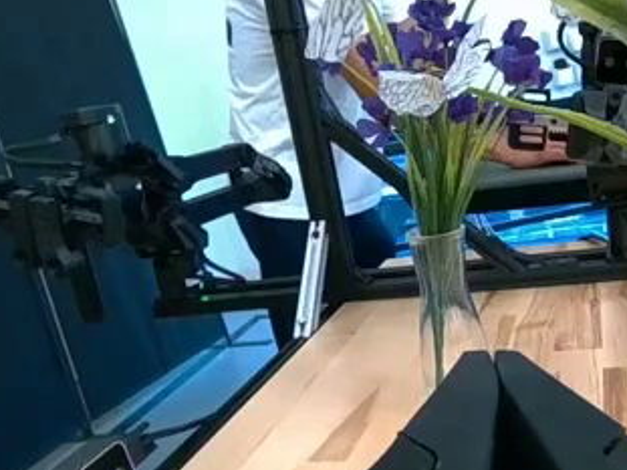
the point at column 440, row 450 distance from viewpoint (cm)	7
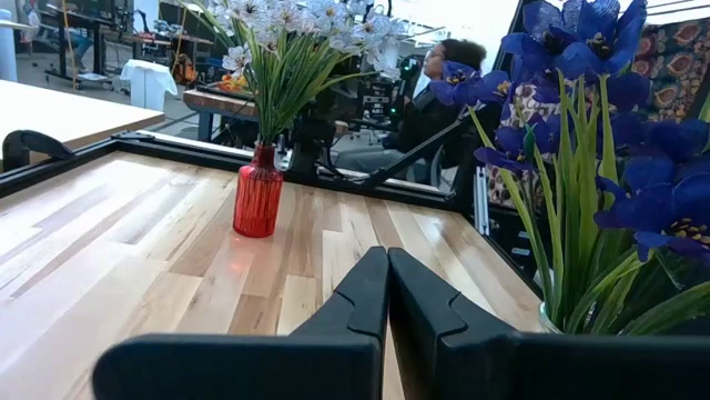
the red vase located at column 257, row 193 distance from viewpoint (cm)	48
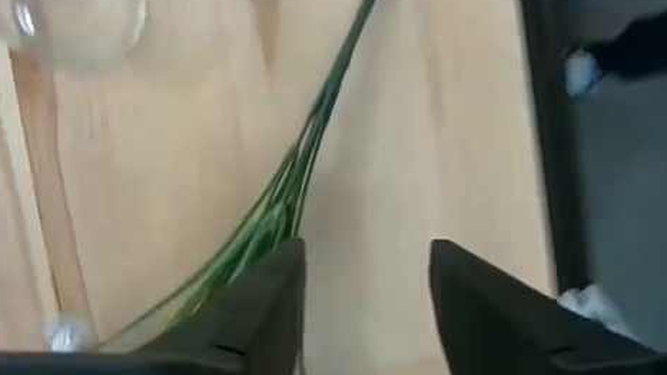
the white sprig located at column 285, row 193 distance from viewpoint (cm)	21
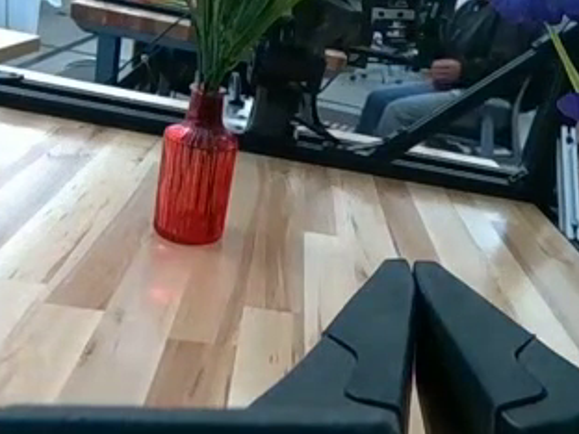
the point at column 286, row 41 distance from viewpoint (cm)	69
